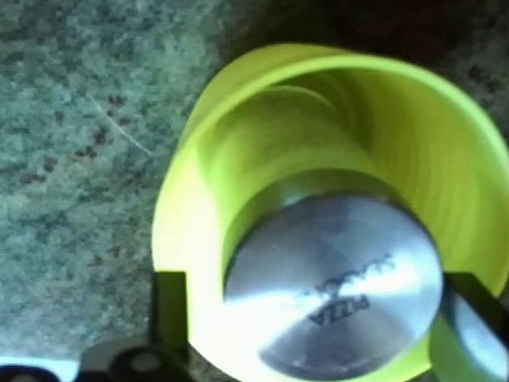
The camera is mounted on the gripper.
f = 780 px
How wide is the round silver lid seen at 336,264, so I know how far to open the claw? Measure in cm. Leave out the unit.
4.3
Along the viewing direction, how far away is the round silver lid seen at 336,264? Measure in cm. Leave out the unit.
15.1
